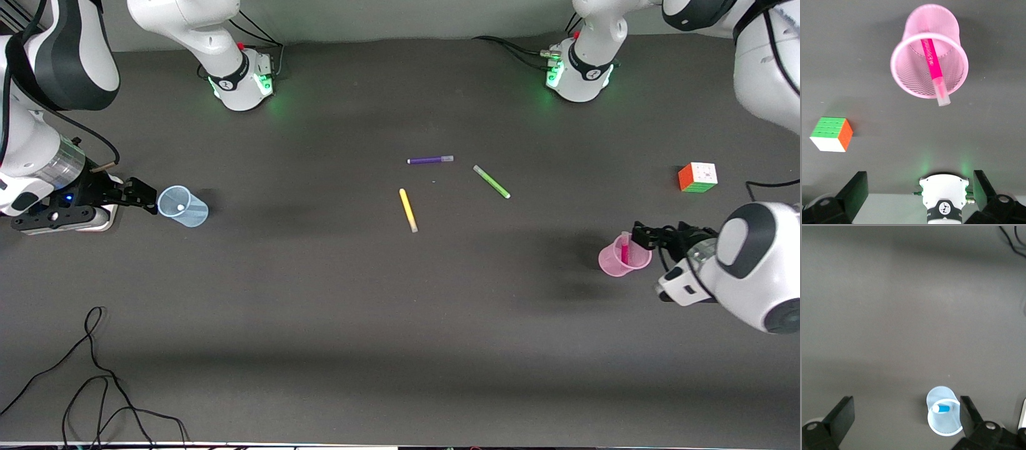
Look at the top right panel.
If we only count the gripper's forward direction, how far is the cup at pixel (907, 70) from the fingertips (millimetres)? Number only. 102
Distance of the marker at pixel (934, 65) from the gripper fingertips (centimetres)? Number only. 14.0
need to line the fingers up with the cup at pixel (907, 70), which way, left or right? left
